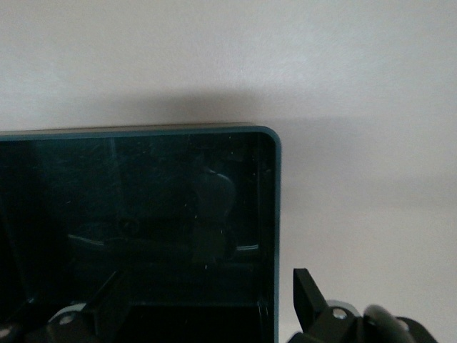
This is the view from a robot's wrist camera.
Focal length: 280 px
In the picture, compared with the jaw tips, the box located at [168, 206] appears higher.
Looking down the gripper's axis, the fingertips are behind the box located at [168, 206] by 15 cm.
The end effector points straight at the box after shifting 6 cm left and 0 cm up.
